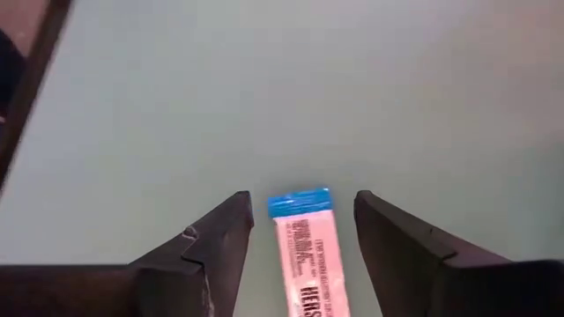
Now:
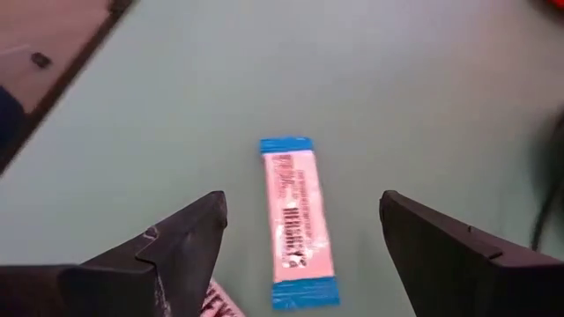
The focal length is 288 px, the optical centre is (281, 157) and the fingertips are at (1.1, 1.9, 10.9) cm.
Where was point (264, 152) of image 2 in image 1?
[275, 216]
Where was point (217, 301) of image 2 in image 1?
out of view
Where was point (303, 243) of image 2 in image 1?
out of view
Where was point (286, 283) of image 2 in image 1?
out of view
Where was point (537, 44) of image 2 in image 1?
out of view
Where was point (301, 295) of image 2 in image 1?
out of view
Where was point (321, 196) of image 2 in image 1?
[342, 275]
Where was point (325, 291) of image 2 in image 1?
out of view
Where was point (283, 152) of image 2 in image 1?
[298, 215]
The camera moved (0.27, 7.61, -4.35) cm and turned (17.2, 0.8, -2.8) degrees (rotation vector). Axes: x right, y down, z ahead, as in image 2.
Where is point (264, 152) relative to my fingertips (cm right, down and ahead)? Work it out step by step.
Match in image 1: (275, 216)
Lens distortion: small
With the camera's turn undone = (275, 216) rotated by (-17.2, -0.8, 2.8) degrees = (264, 315)
Parallax in y = 315 - 152 = 163 px
Pixels from centre = 315 - 157 = 158 px
Depth = (focal length * move down - pixels from centre * move ahead) / parallax = (288 * 7.61 - 158 * (-4.35)) / 163 = (2191.68 - (-687.3)) / 163 = 2878.98 / 163 = 17.7 cm
Right of the camera = (x - centre x) * depth / focal length = (264 - 281) * 17.7 / 288 = -1.0 cm
Down from the camera = (y - centre y) * depth / focal length = (152 - 157) * 17.7 / 288 = -0.3 cm
From the fingertips = (right, down, depth) - fingertips = (-1.0, -0.3, 17.7) - (1.1, 1.9, 10.9) = (-2.1, -2.2, 6.8) cm
Would the fingertips close on that exact spot? no
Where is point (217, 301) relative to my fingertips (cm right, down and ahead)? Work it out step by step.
Match in image 1: out of view, so can't triangulate
Depth ~ 14.2 cm
Right of the camera = (x - centre x) * depth / focal length = (217 - 281) * 14.2 / 288 = -3.2 cm
Down from the camera = (y - centre y) * depth / focal length = (301 - 157) * 14.2 / 288 = 7.1 cm
From the fingertips = (right, down, depth) - fingertips = (-3.2, 7.1, 14.2) - (1.1, 1.9, 10.9) = (-4.3, 5.2, 3.3) cm
Would the fingertips close on that exact spot? no
